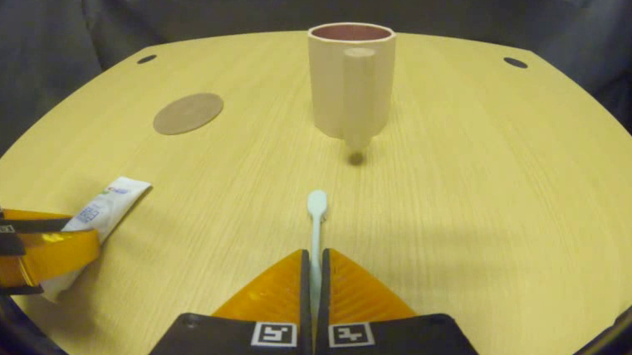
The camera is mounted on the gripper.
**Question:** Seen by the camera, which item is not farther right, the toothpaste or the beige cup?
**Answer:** The toothpaste.

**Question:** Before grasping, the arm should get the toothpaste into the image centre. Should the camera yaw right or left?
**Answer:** Left.

